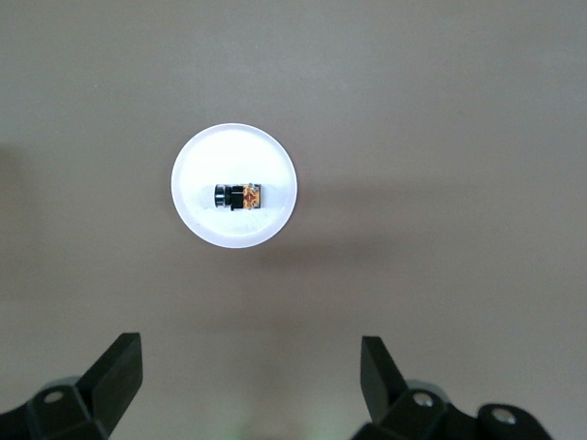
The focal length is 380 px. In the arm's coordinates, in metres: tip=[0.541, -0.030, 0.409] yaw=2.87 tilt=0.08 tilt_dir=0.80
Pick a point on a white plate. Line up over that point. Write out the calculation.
White plate: at (229, 153)
Going straight down, the gripper lands at: (280, 197)
Error right in the picture ≈ -0.076 m
Error up in the picture ≈ 0.066 m
Picture right, in the arm's axes = (cos(yaw), sin(yaw)) = (cos(2.87), sin(2.87)) = (-0.963, 0.268)
Picture up, in the arm's axes = (-sin(yaw), cos(yaw)) = (-0.268, -0.963)
Move = error right × picture right + error up × picture up = -0.076 × (-0.963, 0.268) + 0.066 × (-0.268, -0.963) = (0.055, -0.084) m
New position = tip + move = (0.541, -0.030) + (0.055, -0.084) = (0.596, -0.114) m
Distance to move = √(0.055² + (-0.084)²) = 0.100 m
Already lined up (within 0.02 m)? 0.100 ≥ 0.02, so no
